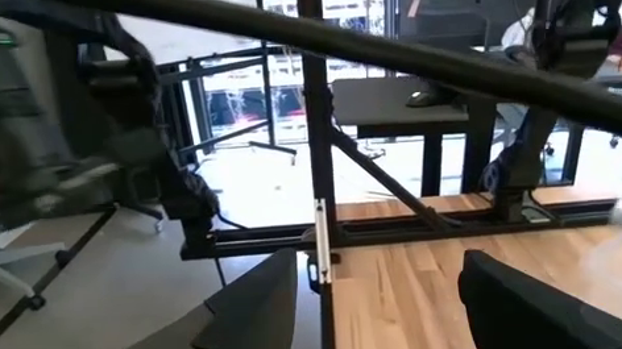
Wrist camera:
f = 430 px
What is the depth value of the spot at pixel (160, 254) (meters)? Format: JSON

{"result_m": 2.315}

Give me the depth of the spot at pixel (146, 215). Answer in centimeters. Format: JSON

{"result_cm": 279.6}

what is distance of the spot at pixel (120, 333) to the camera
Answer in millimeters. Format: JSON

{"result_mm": 1754}

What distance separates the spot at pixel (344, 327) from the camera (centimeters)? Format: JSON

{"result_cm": 60.7}

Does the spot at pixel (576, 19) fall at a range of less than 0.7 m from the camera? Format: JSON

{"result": true}

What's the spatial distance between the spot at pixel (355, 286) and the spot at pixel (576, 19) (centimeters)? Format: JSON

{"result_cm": 49.7}

